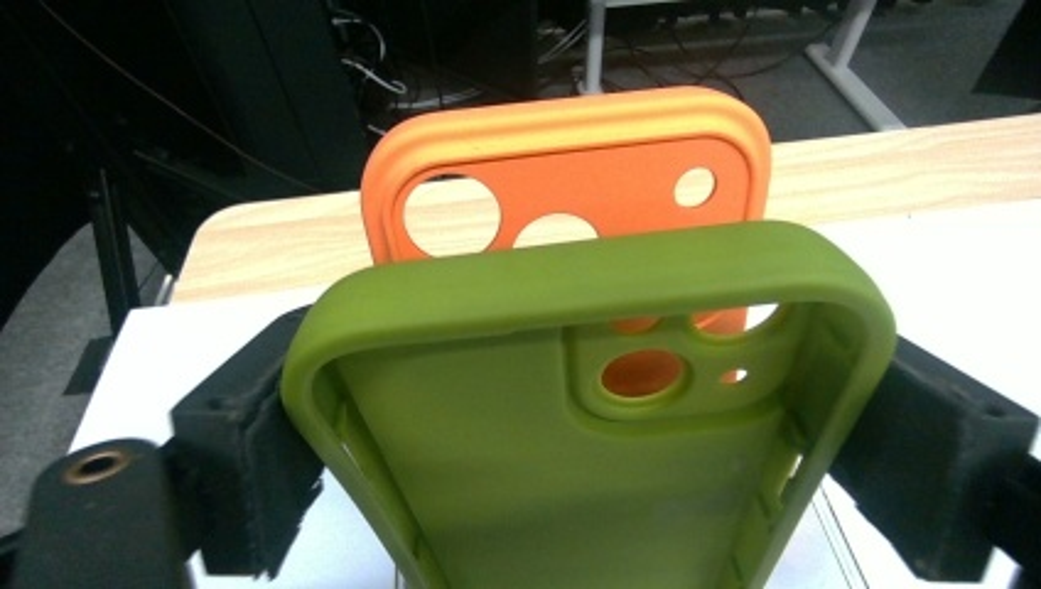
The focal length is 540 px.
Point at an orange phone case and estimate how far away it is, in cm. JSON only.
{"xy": [578, 173], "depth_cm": 9.0}
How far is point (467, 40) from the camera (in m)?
1.292
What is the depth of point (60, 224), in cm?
101.7
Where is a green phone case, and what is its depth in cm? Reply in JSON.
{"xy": [590, 455], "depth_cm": 8.9}
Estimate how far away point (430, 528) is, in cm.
10.1
